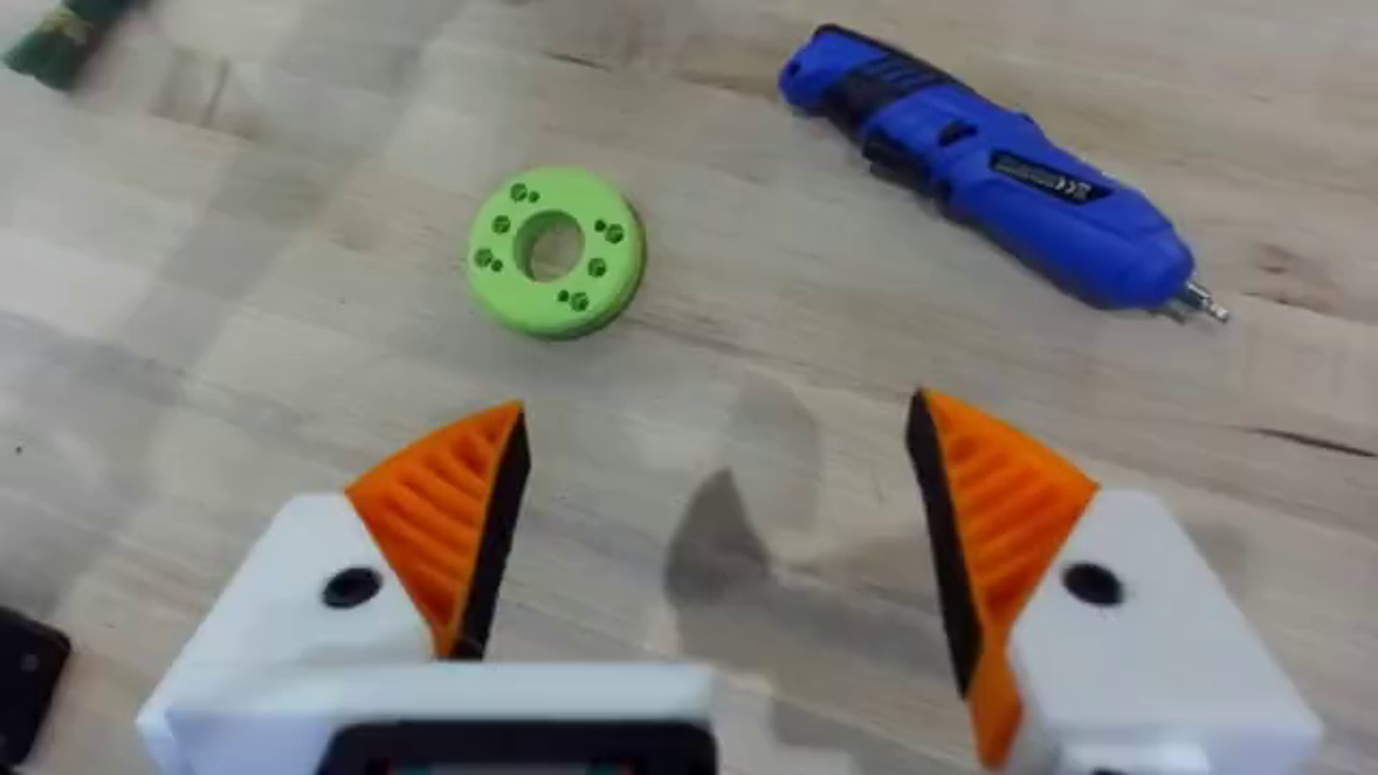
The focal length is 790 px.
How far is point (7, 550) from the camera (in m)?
0.438
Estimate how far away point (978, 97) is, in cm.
37.1
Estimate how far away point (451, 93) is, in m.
0.452
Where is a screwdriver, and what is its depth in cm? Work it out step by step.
Position in the image: (991, 166)
Edge pixels: (801, 46), (1226, 320)
Span in the image = sqrt((1226 - 801)**2 + (320 - 46)**2) = 506 px
Physical span ~ 23.7 cm
Depth = focal length * physical span / span in the image = 790 * 23.7 / 506 = 37.0 cm
